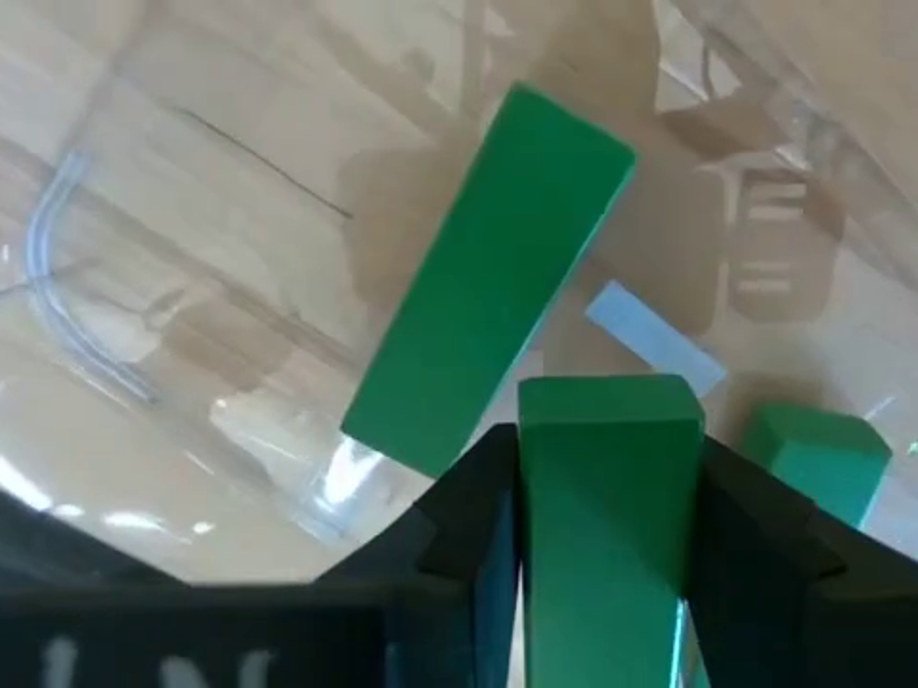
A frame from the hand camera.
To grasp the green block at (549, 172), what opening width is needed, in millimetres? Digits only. 23
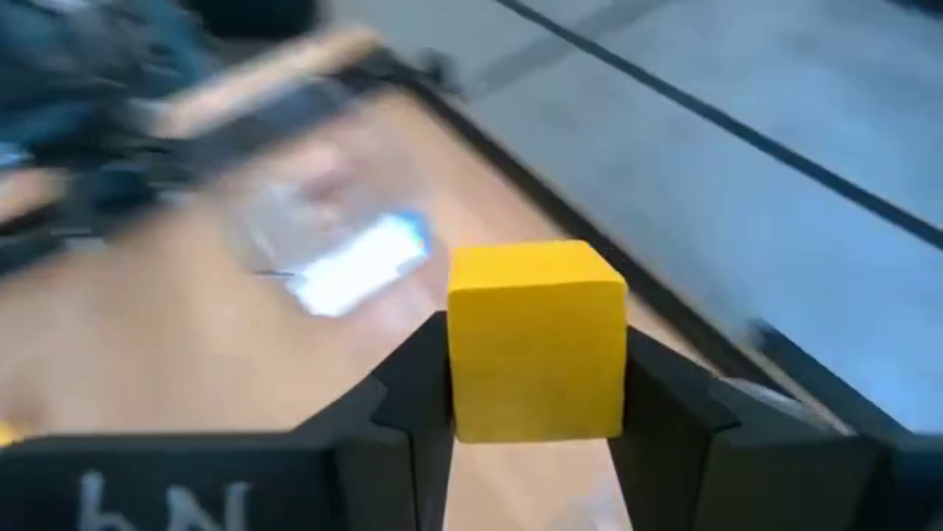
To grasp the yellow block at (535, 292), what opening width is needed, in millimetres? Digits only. 30
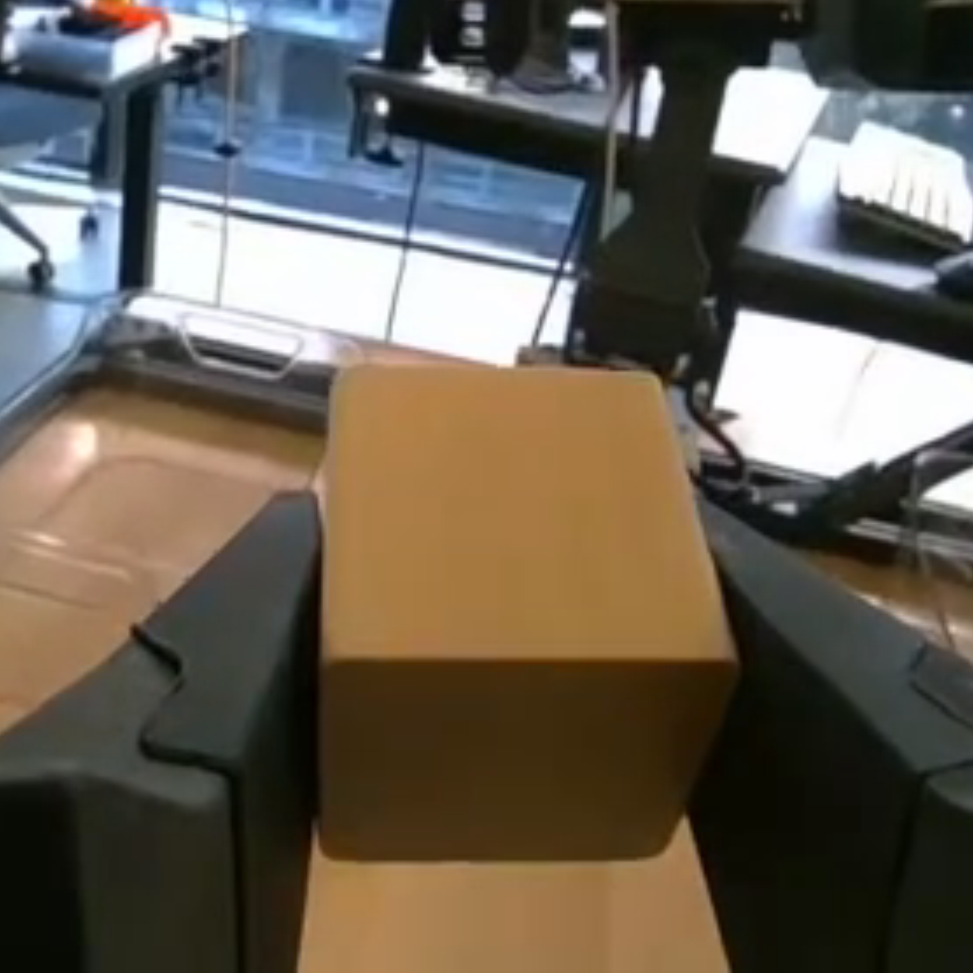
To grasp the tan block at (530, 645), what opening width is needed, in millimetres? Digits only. 29
